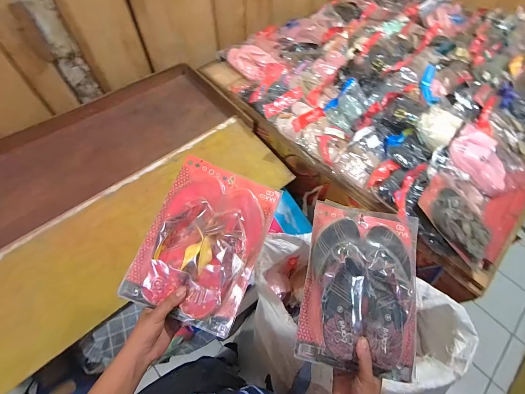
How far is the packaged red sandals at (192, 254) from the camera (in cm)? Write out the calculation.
Opposite edges: (234, 173), (174, 318)
True size ≈ 29.1 cm
Apparent size = √((234 − 174)² + (318 − 173)²) = 157 px
Focal length ≈ 270 px
Distance from the camera = focal length × true size ÷ apparent size = 270 × 29.1 ÷ 157 = 50.0 cm
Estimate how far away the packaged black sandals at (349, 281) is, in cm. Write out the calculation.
Opposite edges: (354, 208), (354, 370)
True size ≈ 29.9 cm
Apparent size = 370 − 208 = 162 px
Distance from the camera = focal length × true size ÷ apparent size = 270 × 29.9 ÷ 162 = 49.8 cm
